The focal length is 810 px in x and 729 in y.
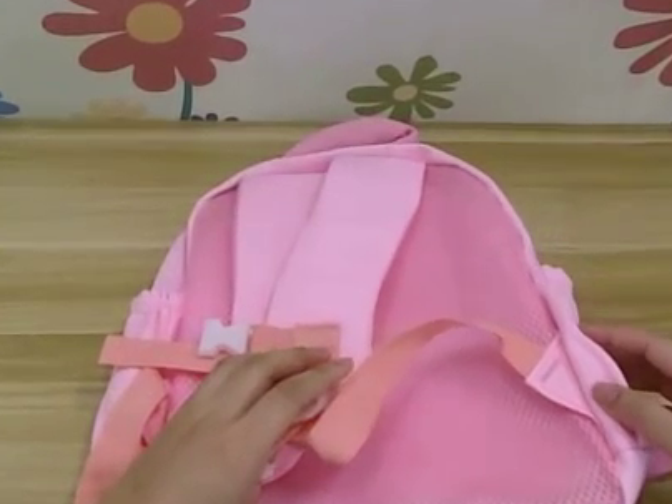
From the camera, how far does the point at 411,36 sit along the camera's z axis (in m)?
0.622

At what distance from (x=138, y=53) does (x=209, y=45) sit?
0.055m

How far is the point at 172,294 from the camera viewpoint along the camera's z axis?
1.600 ft

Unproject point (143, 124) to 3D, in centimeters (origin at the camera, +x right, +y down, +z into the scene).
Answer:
(-16.2, -11.9, 67.1)

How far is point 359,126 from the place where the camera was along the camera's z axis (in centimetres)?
60.9

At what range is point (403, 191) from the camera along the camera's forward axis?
540 millimetres

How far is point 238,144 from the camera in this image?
2.177 ft

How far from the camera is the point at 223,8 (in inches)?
22.90

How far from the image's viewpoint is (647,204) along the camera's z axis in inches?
25.38

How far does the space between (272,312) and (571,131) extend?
1.260ft

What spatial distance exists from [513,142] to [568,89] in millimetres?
66

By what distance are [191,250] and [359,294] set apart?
4.58 inches

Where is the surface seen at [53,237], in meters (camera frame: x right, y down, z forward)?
(-0.200, -0.012, 0.569)

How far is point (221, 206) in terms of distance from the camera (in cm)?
54.3

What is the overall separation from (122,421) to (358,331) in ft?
0.440

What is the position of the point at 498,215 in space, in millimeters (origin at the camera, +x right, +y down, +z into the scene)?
(103, -26, 524)

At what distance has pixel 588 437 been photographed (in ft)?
1.395

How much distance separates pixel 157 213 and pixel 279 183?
0.344ft
